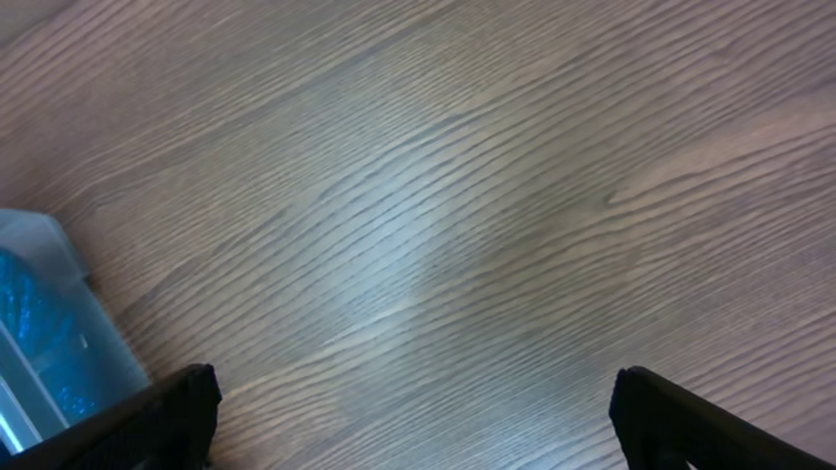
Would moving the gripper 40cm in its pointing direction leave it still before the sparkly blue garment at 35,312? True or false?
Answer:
False
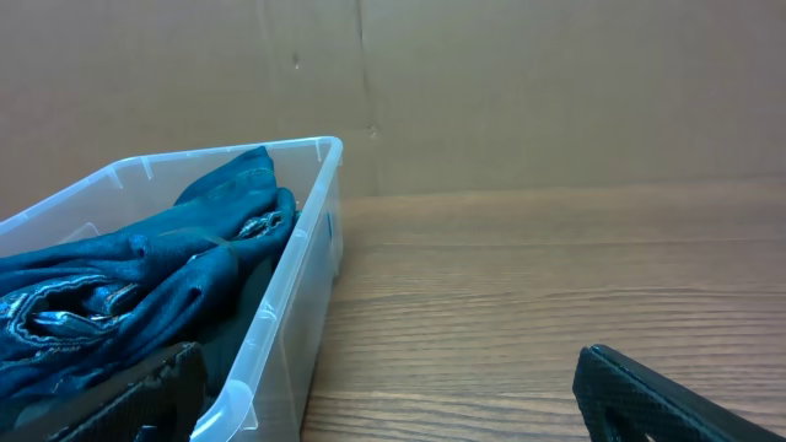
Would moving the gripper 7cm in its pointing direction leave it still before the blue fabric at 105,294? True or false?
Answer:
True
